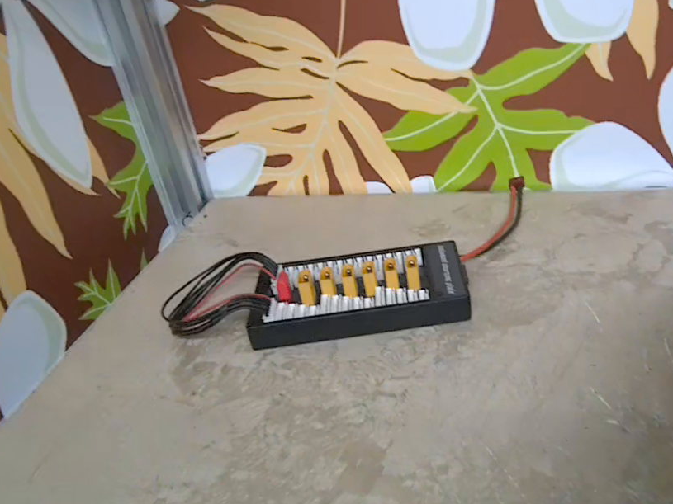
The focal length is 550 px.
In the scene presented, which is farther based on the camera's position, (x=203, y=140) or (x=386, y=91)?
(x=203, y=140)

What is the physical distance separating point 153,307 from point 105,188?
14.5 cm

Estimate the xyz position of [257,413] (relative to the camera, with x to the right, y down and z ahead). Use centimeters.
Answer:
(-4.1, 8.4, 31.1)

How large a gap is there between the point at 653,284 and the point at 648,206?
0.104 m

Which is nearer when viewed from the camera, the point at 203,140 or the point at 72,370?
the point at 72,370

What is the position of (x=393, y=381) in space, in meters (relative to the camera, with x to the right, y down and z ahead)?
(0.034, 0.069, 0.310)

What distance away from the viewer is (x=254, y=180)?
59.1 centimetres

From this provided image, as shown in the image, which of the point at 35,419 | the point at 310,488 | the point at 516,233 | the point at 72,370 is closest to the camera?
the point at 310,488

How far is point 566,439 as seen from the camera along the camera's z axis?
25.3cm

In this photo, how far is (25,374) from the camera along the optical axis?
43.3 cm

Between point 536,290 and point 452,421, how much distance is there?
0.119 m

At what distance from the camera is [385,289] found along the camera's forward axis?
356 mm

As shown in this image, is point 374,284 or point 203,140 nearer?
point 374,284

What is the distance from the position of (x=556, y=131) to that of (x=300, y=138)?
0.242m

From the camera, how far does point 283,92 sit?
537mm

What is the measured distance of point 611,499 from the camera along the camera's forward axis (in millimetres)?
223

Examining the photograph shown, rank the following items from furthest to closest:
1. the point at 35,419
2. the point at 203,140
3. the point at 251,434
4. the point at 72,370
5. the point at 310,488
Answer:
the point at 203,140
the point at 72,370
the point at 35,419
the point at 251,434
the point at 310,488

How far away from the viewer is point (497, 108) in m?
0.485

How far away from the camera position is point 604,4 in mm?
421

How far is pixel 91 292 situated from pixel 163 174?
136 mm

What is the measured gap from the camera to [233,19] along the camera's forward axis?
0.515m

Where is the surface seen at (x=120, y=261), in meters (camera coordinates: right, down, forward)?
(-0.186, 0.009, 0.532)

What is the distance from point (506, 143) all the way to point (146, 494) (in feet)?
1.272
